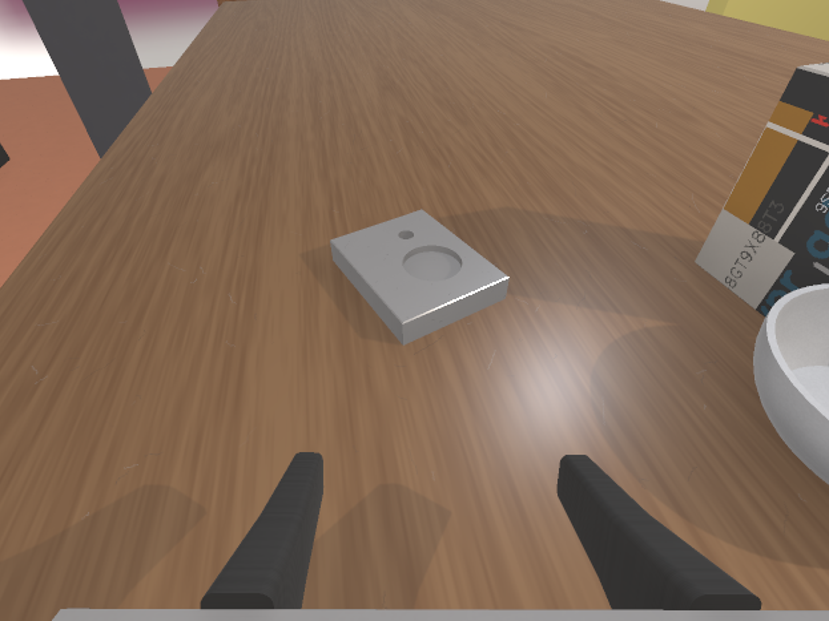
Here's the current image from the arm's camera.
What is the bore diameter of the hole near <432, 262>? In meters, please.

0.027

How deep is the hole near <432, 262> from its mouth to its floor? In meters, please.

0.004

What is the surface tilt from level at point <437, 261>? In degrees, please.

0

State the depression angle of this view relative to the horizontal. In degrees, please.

43

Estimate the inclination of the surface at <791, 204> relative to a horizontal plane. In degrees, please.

90

